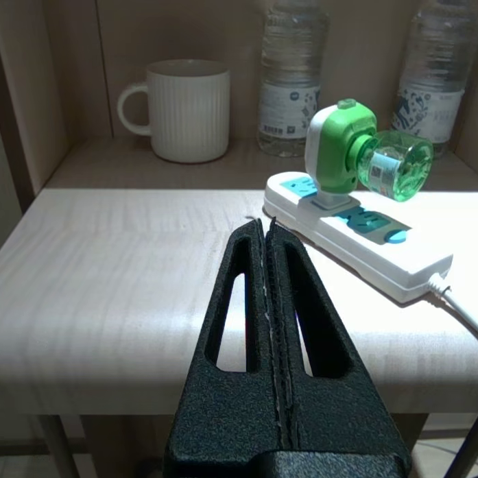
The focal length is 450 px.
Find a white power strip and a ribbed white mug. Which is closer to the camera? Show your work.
White power strip: at (386, 249), depth ≈ 31.5 cm
Ribbed white mug: at (185, 86), depth ≈ 45.7 cm
Compare the depths: 31.5 < 45.7
Closer: white power strip
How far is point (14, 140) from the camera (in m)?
0.420
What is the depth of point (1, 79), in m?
0.391
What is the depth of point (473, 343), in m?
0.296
